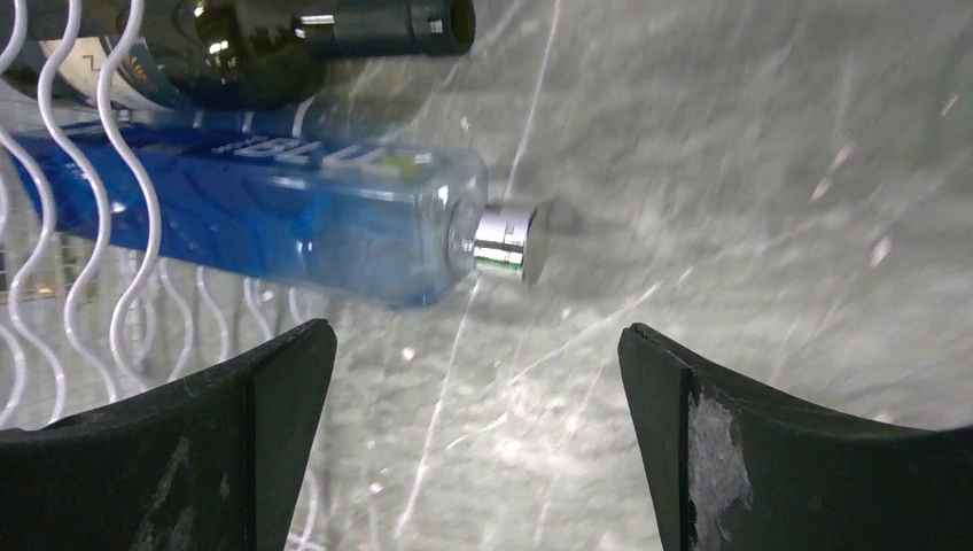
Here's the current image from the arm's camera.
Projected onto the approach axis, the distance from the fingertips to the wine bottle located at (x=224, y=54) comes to 5.5 in.
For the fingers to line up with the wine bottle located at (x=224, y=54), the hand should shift 4.7 in left.
